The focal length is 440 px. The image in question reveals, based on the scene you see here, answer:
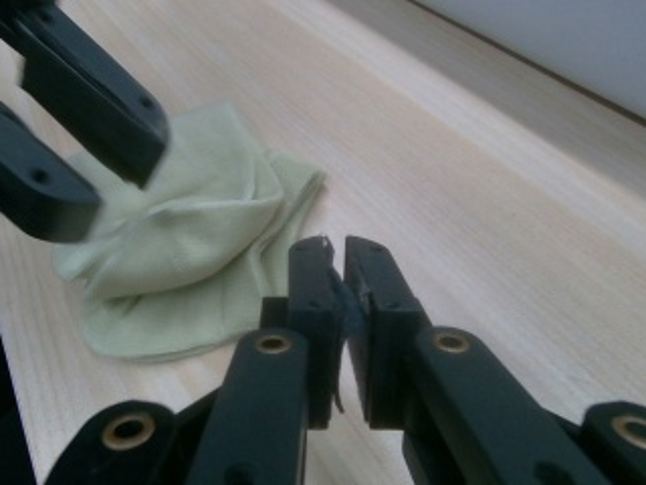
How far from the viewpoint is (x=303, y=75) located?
21.9cm

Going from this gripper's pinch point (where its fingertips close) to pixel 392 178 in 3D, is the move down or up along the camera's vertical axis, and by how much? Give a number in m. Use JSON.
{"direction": "up", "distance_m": 0.032}

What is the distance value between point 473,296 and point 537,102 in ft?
0.327

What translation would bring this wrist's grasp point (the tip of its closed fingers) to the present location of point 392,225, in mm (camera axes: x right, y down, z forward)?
(24, -13, 51)

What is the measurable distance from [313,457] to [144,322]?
0.241ft

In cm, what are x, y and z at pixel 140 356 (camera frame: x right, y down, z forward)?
(-6.1, 3.8, 14.3)

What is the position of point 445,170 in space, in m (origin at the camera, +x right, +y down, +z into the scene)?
(0.048, -0.028, 0.176)

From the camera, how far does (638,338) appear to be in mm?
134

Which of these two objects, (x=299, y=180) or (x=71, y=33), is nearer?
(x=71, y=33)

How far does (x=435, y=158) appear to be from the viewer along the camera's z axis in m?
0.180

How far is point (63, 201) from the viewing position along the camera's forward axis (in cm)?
8.7

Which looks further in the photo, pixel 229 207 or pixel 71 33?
pixel 229 207

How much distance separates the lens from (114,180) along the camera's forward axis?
0.188m

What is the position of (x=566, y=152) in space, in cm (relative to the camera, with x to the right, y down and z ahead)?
(9.4, -3.5, 17.6)

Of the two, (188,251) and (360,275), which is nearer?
(360,275)

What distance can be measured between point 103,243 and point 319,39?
6.12 inches

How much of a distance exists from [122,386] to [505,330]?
123 millimetres

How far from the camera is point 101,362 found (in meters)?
0.143

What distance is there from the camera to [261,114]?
0.675ft

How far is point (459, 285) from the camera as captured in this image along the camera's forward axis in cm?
14.8

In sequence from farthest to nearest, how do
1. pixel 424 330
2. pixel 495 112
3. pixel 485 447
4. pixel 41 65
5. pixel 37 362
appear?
pixel 495 112 > pixel 37 362 > pixel 41 65 > pixel 424 330 > pixel 485 447

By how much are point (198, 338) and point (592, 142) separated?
0.166 m

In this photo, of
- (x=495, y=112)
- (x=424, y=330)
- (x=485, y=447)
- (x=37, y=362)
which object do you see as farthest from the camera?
(x=495, y=112)

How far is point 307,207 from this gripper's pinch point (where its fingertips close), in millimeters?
63

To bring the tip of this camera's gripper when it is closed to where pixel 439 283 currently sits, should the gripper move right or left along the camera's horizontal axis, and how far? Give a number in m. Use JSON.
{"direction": "right", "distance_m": 0.037}

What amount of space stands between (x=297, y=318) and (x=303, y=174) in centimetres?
11.3

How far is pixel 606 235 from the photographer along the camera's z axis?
0.154m
